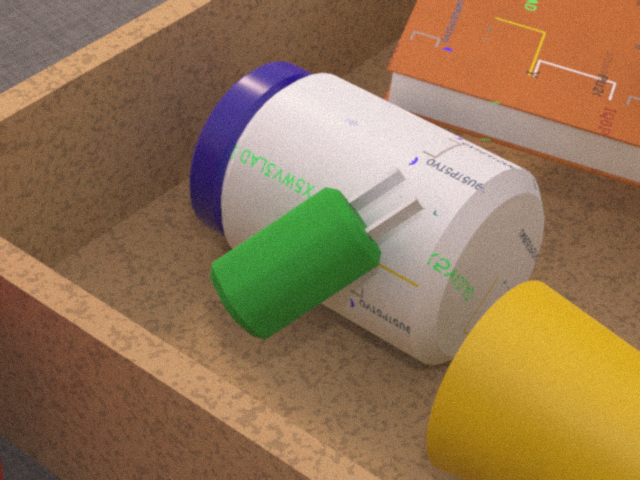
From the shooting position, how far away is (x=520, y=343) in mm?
466

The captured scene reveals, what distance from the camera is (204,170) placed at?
0.551 meters

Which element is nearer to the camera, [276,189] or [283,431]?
[283,431]

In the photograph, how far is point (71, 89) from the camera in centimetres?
54.6

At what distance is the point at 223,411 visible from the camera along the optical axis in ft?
1.406

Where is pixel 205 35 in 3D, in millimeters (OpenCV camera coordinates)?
(-42, -74, 591)

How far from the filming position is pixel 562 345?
1.525 ft

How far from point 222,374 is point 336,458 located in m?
0.130

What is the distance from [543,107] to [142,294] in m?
0.154

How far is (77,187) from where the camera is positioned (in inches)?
22.51

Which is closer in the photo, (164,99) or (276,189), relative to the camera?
(276,189)

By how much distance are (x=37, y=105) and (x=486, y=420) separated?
0.185 meters

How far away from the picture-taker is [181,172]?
617 mm

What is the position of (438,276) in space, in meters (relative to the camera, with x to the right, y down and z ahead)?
(0.037, 0.011, 0.502)

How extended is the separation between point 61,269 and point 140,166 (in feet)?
0.159

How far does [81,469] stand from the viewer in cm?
49.5

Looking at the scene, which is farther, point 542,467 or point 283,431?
point 542,467
